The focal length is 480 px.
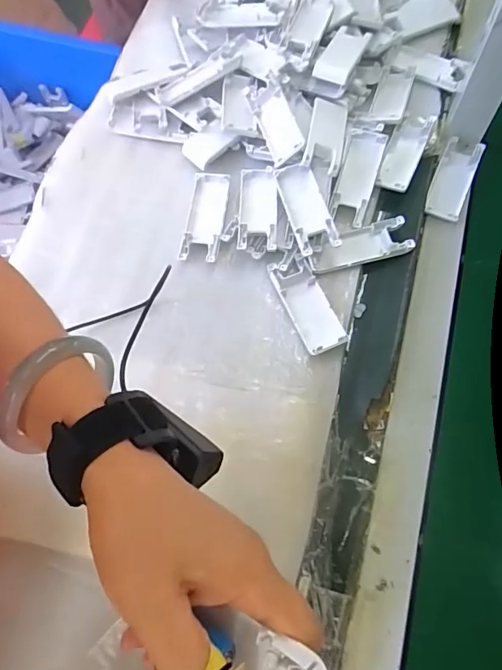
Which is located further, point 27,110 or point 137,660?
point 27,110

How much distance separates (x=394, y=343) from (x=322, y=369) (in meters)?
0.072

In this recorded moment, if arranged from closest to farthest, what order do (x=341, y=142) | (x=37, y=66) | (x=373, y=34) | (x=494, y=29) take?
(x=494, y=29) → (x=341, y=142) → (x=373, y=34) → (x=37, y=66)

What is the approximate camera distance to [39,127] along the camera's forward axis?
2.775 feet

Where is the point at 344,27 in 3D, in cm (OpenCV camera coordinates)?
(11.2, -37.0, 57.2)

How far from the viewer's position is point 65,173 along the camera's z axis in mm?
533

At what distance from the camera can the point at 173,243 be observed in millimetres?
492

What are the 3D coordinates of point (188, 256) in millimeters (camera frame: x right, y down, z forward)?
(-64, -81, 489)

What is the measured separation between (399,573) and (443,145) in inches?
17.49

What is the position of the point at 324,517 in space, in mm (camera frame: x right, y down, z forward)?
(62, 153, 399)

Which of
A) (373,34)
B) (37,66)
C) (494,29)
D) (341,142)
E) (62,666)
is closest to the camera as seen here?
(62,666)

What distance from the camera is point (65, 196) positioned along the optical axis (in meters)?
0.524

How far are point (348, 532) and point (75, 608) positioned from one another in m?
0.226

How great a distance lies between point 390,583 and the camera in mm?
378

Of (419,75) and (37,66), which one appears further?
(37,66)

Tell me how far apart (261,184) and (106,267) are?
186 mm

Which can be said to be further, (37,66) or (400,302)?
(37,66)

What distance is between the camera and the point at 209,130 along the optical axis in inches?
20.98

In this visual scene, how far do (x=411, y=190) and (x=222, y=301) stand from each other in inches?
9.56

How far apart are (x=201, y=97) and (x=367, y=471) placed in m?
0.438

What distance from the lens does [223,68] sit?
1.743 feet

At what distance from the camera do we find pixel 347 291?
0.476 metres

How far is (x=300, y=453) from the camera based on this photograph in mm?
411
